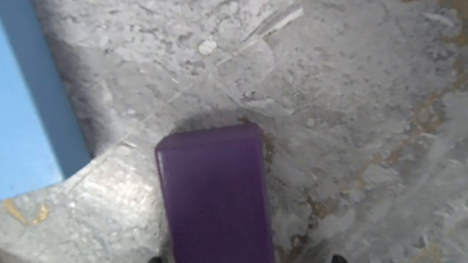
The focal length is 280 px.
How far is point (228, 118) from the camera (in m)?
0.090
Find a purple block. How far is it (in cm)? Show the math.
Pixel: (210, 164)
Edge pixels: (172, 239), (269, 225)
Apparent span = √((269 - 172)² + (239 - 225)²) = 98 px
Real span ≈ 2.8 cm
Depth = focal length · real span / apparent span = 280 · 2.8 / 98 = 8.0 cm
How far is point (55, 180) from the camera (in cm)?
7.6
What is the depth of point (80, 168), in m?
0.082
